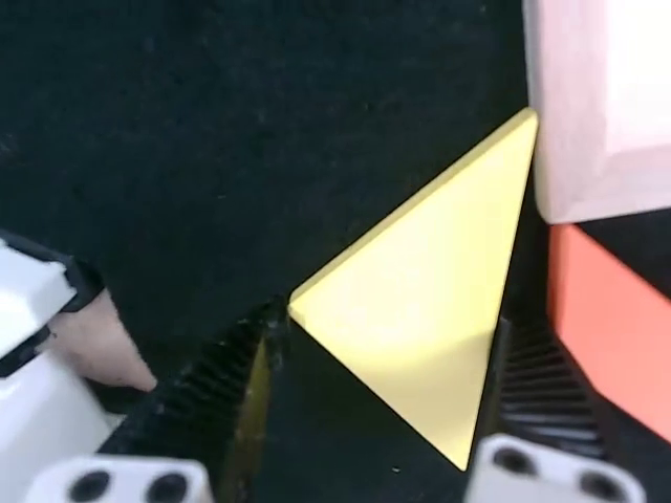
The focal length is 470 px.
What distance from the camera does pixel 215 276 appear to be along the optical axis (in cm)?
11.7

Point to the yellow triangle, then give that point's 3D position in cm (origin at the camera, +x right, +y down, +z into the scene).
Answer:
(419,304), at (2.2, 1.5, 11.4)

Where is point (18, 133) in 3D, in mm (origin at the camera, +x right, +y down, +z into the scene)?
(-67, -24, 103)

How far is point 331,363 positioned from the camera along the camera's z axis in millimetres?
129

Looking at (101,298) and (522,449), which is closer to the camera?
(522,449)

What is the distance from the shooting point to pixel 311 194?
10.1 centimetres

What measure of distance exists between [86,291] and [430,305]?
86 millimetres

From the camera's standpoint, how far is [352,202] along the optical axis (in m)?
0.10

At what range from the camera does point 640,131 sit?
0.09 meters

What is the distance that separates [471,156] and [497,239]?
20mm

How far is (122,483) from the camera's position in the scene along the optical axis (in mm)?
71

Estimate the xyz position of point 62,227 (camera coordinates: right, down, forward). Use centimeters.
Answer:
(-6.3, -0.4, 11.4)

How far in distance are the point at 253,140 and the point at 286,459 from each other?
100mm

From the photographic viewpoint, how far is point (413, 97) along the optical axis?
9.0 cm

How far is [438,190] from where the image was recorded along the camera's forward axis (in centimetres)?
9.9

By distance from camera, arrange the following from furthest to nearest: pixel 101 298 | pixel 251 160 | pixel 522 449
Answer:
pixel 101 298 → pixel 251 160 → pixel 522 449

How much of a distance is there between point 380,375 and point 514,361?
0.122ft

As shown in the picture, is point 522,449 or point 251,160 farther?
point 251,160
